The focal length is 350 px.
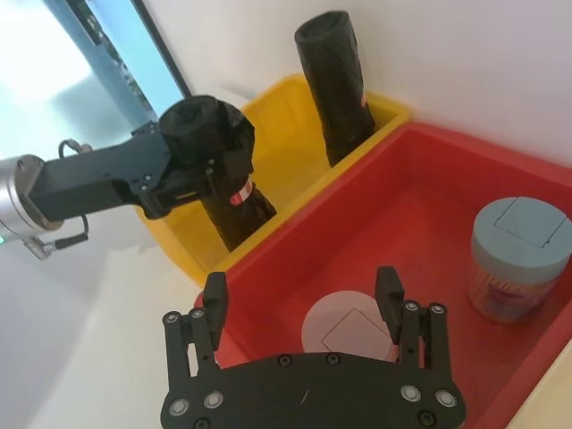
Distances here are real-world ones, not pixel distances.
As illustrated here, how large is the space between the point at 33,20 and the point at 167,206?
1888mm

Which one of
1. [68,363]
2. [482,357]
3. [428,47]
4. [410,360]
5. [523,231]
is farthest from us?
[68,363]

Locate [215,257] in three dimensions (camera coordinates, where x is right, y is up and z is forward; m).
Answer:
(-0.075, -0.045, 0.368)

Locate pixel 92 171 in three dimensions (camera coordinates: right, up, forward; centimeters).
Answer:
(-13.4, 3.0, 24.0)

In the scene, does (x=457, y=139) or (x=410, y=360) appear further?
(x=457, y=139)

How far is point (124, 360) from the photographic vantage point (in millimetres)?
321

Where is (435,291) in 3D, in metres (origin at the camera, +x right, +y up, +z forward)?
(0.116, -0.061, 0.275)

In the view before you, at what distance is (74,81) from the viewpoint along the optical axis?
69.33 inches

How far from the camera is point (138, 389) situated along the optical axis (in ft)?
0.98

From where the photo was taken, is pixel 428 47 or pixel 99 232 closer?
pixel 428 47

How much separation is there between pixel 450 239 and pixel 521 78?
13.1cm

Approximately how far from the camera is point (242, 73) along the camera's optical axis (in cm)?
54.8

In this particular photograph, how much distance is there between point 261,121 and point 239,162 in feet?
0.64

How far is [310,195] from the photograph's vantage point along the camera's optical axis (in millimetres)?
288

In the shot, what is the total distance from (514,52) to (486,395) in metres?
0.22

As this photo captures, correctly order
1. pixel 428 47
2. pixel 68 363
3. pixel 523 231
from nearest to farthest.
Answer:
pixel 523 231
pixel 428 47
pixel 68 363

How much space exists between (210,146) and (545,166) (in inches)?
9.05

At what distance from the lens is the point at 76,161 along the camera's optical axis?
0.25 metres

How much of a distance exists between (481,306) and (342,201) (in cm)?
12.8

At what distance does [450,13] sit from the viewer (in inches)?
9.72

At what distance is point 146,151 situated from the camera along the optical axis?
0.808ft

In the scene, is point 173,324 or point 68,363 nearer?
point 173,324

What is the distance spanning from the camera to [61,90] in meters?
1.75
